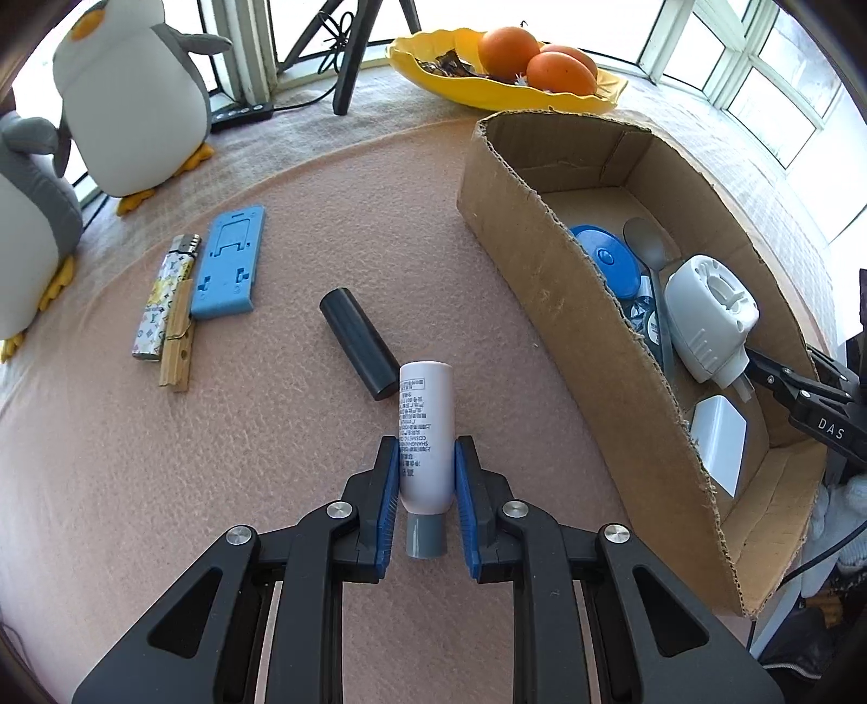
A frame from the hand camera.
Prompt: If the blue lid near column 606, row 260 rolls and bumps the black cylinder near column 359, row 343, does the black cylinder near column 359, row 343 get pushed left or right as the camera sees it?
Response: left

Prompt: If the grey spoon near column 647, row 249 were pulled directly toward the patterned lighter near column 162, row 295, would it move to the left or right in the image?
Response: left

Prompt: The patterned lighter near column 162, row 295 lands on which side, left or right, if the image is flipped top-to-bottom?
Response: left

Prompt: To bring the camera into contact with one of the grey cap near column 426, row 537 or the grey spoon near column 647, row 249, which needs more travel?
Response: the grey spoon

Prompt: A card covers exactly one half of the image, right or left. Which half must it be if the part of the blue phone stand near column 229, row 265 is hidden?
Response: left

